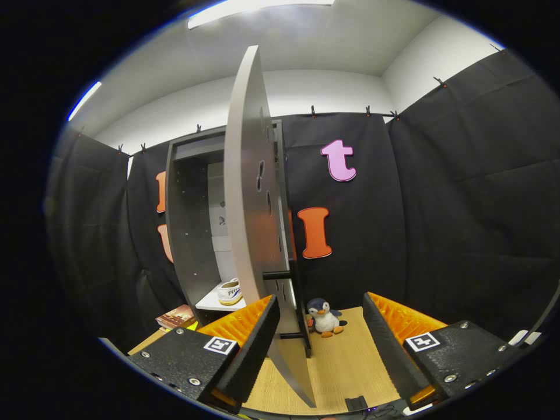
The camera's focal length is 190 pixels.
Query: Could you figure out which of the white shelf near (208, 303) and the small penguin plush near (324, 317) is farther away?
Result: I'd go with the small penguin plush.
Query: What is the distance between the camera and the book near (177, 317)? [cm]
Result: Around 69.6 centimetres.
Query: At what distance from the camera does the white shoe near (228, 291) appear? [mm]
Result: The camera is 548 millimetres from the white shoe near (228, 291).
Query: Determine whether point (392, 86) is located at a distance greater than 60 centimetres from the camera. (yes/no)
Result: yes
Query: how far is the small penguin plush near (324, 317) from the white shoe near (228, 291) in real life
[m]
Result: The distance is about 0.403 metres.
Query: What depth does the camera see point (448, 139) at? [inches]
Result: Point (448, 139) sits about 23.1 inches away.
